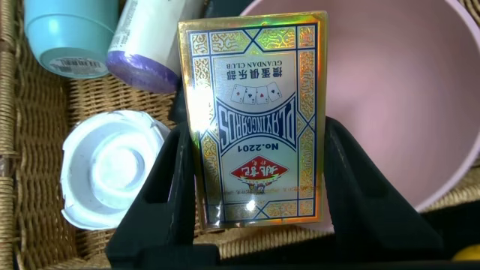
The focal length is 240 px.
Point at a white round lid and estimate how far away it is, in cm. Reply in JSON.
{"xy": [112, 145], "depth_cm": 22.6}
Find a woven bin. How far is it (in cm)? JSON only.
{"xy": [47, 102], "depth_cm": 23.7}
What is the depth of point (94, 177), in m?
0.22
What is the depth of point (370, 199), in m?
0.07
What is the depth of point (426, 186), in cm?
13.1
